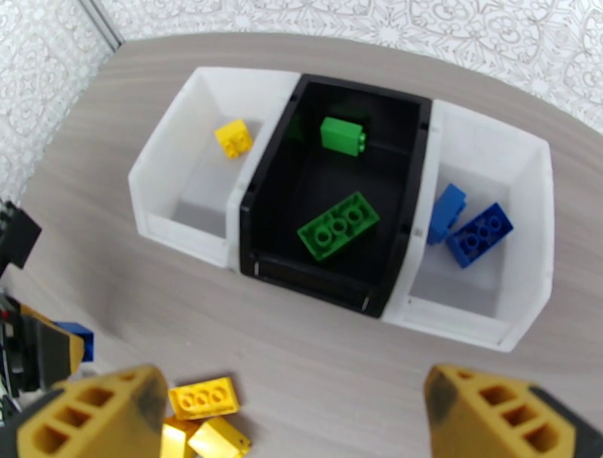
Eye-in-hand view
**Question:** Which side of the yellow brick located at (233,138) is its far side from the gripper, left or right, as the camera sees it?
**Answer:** left

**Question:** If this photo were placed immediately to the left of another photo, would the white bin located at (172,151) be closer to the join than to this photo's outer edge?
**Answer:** no

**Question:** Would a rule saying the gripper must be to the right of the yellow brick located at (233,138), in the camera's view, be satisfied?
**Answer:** yes

